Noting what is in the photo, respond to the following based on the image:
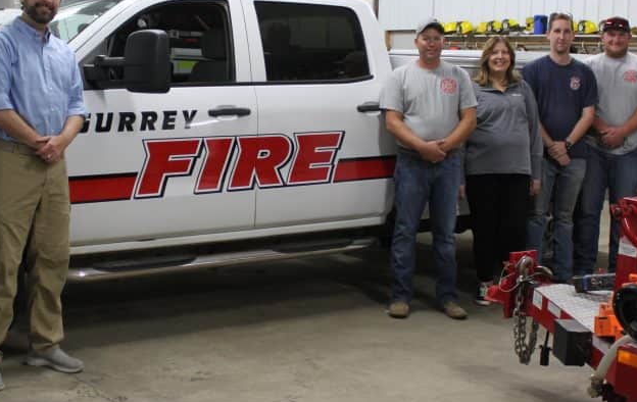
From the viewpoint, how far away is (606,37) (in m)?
6.82

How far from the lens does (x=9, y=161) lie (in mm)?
4414

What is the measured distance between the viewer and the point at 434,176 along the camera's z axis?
6.06m

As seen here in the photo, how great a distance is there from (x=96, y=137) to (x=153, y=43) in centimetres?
58

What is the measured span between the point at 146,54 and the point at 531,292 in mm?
2204

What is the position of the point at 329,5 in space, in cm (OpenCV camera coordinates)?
(7, -125, 605)

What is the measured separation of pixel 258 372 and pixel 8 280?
1369 mm

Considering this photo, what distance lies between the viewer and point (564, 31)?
21.6 feet

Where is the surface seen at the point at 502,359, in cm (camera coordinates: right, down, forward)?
(103, 89, 539)

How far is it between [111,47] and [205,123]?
0.66m

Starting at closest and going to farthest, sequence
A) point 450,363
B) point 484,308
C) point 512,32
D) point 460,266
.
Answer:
point 450,363 → point 484,308 → point 460,266 → point 512,32

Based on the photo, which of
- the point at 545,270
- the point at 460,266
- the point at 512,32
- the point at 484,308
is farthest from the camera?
the point at 512,32

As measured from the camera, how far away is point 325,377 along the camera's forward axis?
4.99 metres

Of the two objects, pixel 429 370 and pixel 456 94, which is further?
pixel 456 94

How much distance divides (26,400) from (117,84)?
1.66 metres

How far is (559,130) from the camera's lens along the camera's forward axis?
665 cm

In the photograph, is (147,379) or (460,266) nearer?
(147,379)

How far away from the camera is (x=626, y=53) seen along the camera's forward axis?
22.8 feet

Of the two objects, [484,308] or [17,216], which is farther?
[484,308]

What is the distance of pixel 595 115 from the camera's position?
22.3ft

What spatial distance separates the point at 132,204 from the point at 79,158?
40 cm

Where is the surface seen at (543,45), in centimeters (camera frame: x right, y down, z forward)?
(347, -241, 1476)

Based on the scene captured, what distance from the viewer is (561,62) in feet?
21.9
